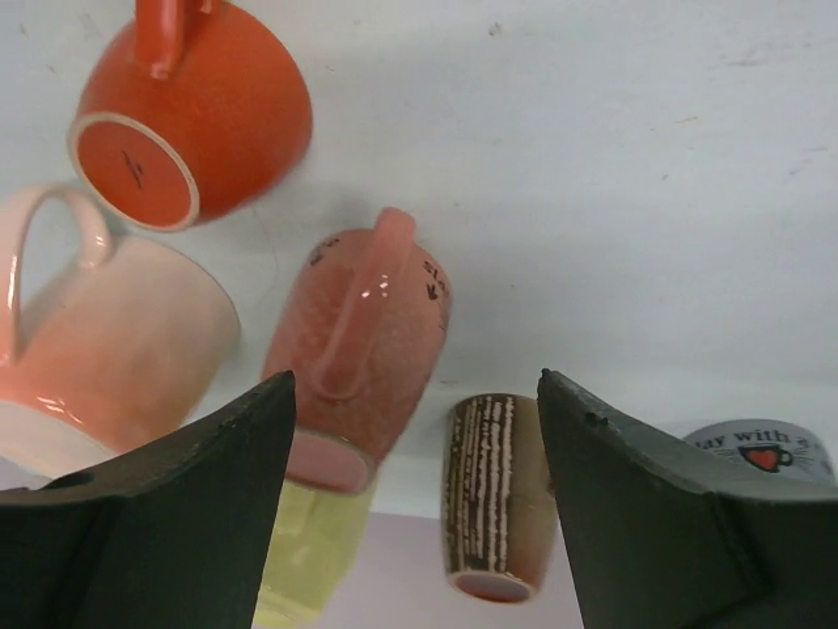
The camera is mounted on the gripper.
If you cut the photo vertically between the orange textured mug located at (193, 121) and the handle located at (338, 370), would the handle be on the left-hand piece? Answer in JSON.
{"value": "no"}
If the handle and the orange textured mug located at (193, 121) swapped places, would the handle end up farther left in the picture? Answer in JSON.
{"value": "yes"}
